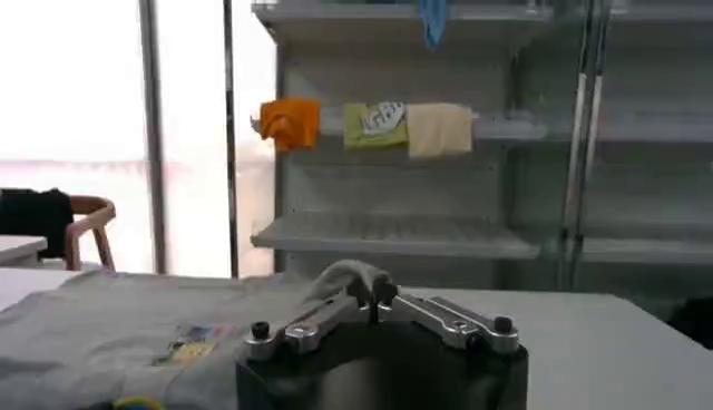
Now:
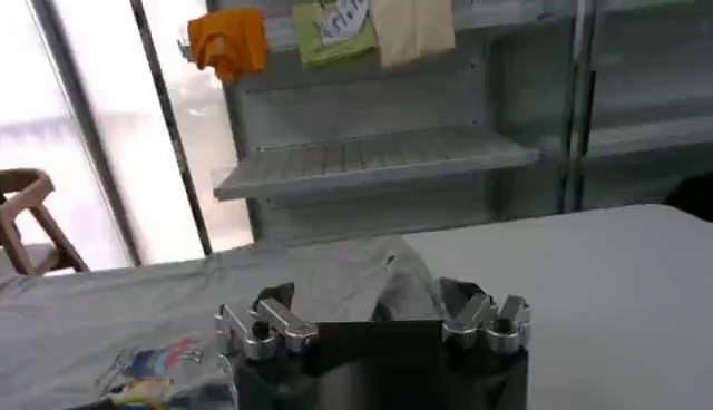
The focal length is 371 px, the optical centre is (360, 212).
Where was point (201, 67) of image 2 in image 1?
[264, 137]
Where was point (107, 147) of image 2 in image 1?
[166, 190]
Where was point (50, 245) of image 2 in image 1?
[98, 262]
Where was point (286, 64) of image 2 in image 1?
[332, 145]
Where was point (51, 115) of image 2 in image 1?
[129, 160]
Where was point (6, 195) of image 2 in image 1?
[75, 216]
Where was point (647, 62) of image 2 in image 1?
[650, 188]
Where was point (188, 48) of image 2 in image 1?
[258, 122]
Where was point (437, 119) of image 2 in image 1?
[454, 209]
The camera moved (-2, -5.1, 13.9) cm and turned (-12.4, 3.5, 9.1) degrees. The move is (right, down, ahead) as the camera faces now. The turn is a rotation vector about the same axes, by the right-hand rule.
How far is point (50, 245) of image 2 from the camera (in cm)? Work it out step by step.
In image 1: (98, 262)
Lens distortion: small
Corrected for the turn = (98, 262) rotated by (12.4, -3.5, -9.1) degrees = (73, 226)
Parallax in x = 73 − 50 = 23 px
Pixels from centre = 73 − 360 = -287 px
Depth = (focal length × move right − pixels from centre × move ahead) / parallax = (371 × (-2) − (-287) × 13.9) / 23 = (-742 − (-3989.3)) / 23 = 3247.3 / 23 = 141.2 cm
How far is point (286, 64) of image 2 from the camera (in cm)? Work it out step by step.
In image 1: (332, 145)
Lens distortion: small
Corrected for the turn = (332, 145) rotated by (12.4, -3.5, -9.1) degrees = (289, 64)
Parallax in x = 289 − 286 = 3 px, too small to triangulate
Estimated depth ≈ 124.9 cm
